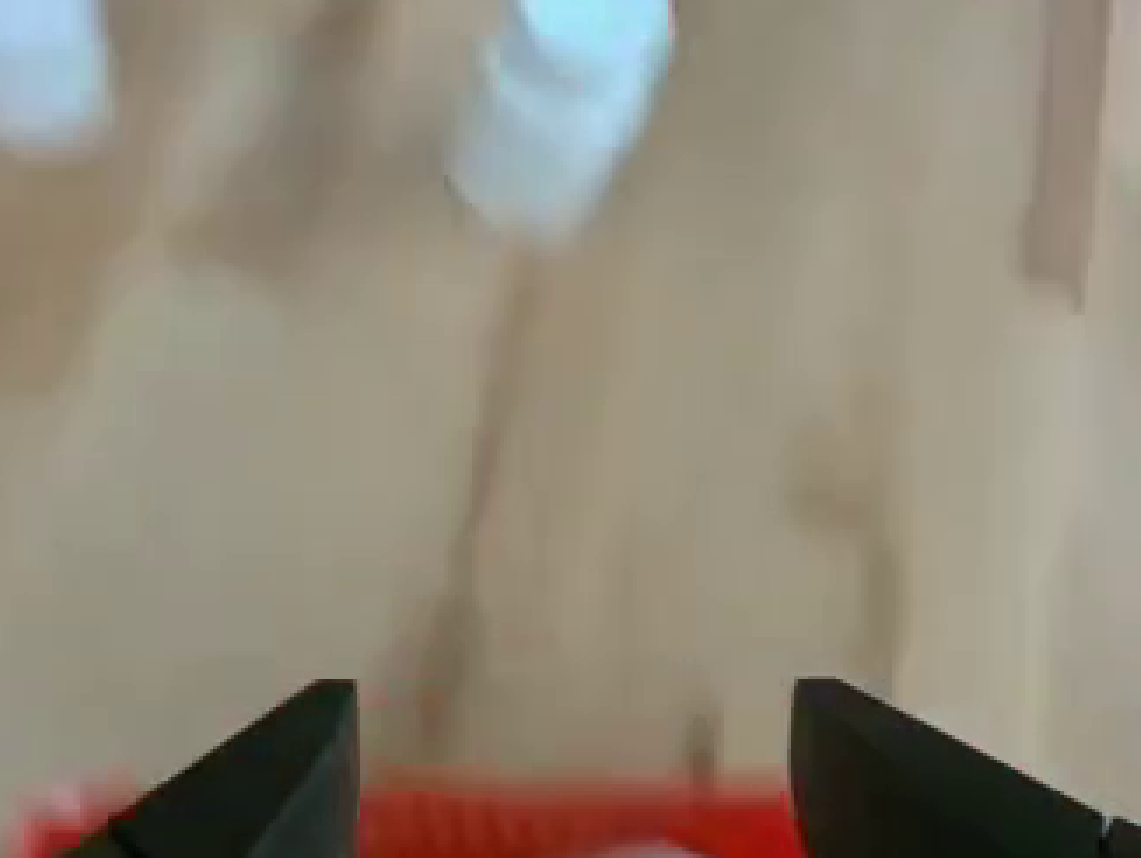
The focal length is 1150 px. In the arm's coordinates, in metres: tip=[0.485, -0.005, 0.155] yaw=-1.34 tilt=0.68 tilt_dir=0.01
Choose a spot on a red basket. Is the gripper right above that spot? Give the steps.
Red basket: at (449, 838)
Going straight down, the gripper lands at: (415, 841)
Error right in the image ≈ 0.007 m
Error up in the image ≈ 0.000 m
Image right, in the arm's axes = (cos(yaw), sin(yaw)) = (cos(-1.34), sin(-1.34)) = (0.229, -0.973)
Image up, in the arm's axes = (-sin(yaw), cos(yaw)) = (0.973, 0.229)
Move = error right * image right + error up * image up = 0.007 * (0.229, -0.973) + 0.000 * (0.973, 0.229) = (0.002, -0.007) m
Goal = tip + move = (0.485, -0.005) + (0.002, -0.007) = (0.487, -0.012) m
Distance to move = sqrt(0.002^2 + (-0.007)^2) = 0.007 m
Lined up (within 0.02 m)? 0.007 < 0.02, so yes
